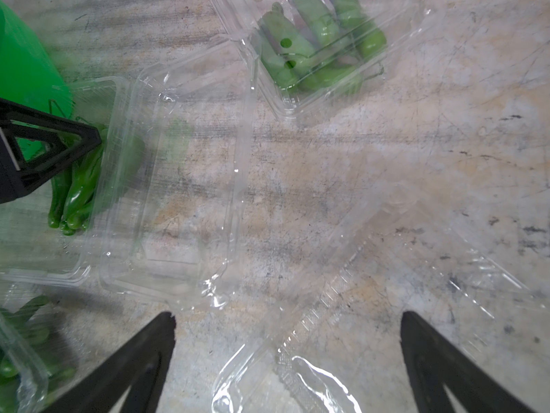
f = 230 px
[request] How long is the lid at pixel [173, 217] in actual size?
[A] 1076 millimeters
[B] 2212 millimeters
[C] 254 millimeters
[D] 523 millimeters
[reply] C
